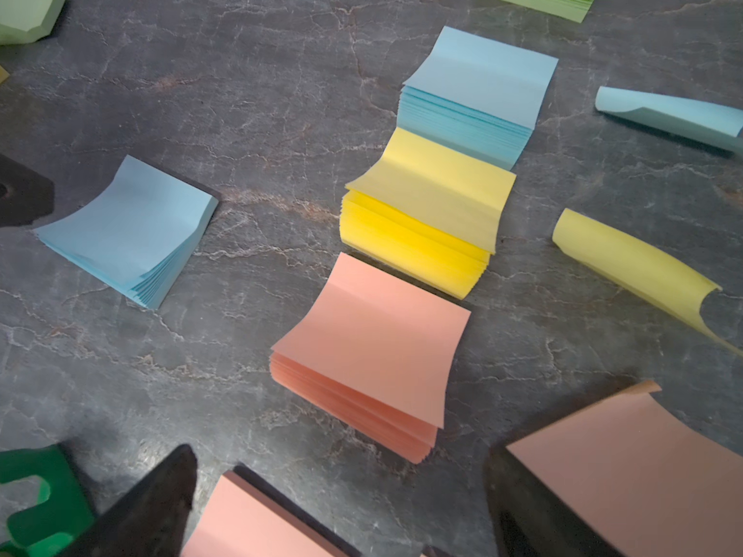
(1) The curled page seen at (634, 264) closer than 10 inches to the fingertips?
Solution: yes
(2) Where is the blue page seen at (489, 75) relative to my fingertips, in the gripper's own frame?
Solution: right by 3.7 inches, up by 4.1 inches and forward by 6.8 inches
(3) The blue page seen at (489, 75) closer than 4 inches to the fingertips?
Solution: no
